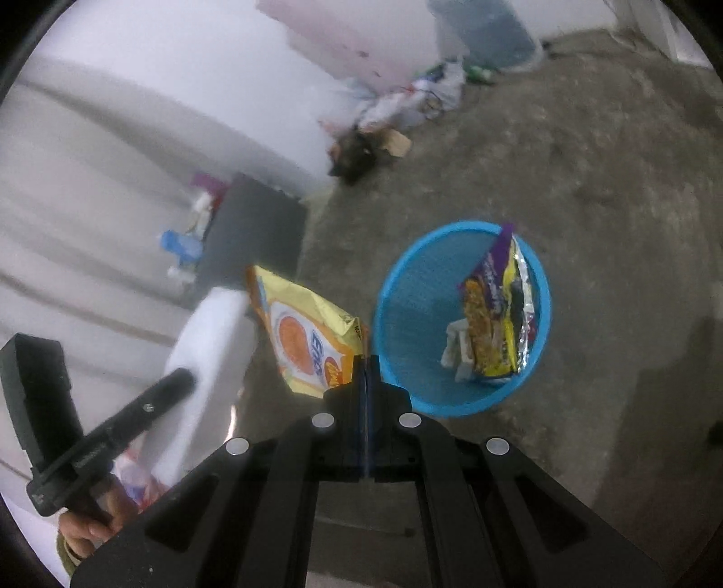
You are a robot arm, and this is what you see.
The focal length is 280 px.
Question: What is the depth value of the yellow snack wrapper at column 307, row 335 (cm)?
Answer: 13.4 cm

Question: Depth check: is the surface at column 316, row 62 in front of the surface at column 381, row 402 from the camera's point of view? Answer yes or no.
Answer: no

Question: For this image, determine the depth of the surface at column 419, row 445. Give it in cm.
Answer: 6.9 cm

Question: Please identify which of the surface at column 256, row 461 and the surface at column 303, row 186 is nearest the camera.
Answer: the surface at column 256, row 461

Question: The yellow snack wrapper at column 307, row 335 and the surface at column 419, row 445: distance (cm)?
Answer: 8.2 cm

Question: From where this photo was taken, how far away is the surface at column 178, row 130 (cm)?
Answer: 79.9 cm

